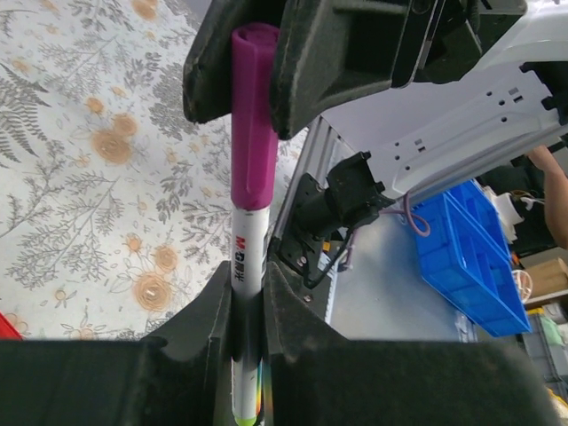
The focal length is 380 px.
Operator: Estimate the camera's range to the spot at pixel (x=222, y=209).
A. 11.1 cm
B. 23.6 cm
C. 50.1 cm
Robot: C. 50.1 cm
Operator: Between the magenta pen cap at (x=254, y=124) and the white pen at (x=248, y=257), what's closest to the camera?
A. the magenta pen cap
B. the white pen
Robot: A. the magenta pen cap
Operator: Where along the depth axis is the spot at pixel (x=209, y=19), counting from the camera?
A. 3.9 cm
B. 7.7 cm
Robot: B. 7.7 cm
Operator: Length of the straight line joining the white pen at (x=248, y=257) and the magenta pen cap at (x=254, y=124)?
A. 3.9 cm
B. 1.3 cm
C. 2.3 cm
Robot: A. 3.9 cm
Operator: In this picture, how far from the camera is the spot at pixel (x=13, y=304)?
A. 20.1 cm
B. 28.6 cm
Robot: B. 28.6 cm
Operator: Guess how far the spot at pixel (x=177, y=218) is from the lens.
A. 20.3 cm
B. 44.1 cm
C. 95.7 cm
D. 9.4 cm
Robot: B. 44.1 cm
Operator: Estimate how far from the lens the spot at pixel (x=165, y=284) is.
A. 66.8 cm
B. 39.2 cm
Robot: B. 39.2 cm
